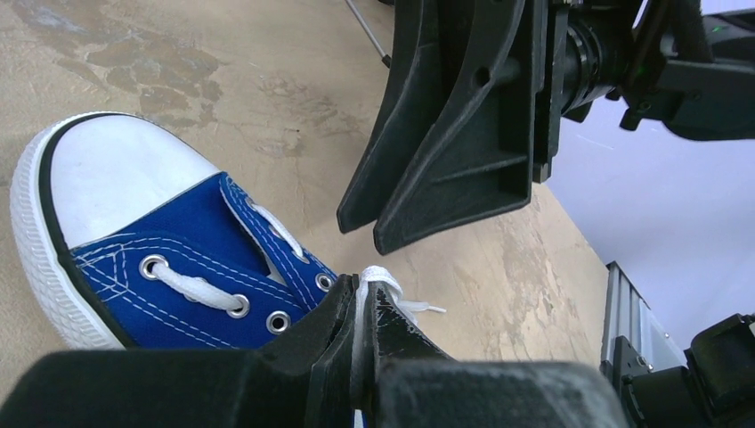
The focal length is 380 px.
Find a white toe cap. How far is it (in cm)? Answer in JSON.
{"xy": [124, 167], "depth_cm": 14.9}
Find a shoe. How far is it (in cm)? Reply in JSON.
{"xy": [166, 267], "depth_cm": 14.1}
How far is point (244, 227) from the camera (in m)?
0.161
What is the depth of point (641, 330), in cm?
57.4
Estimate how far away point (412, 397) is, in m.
0.031
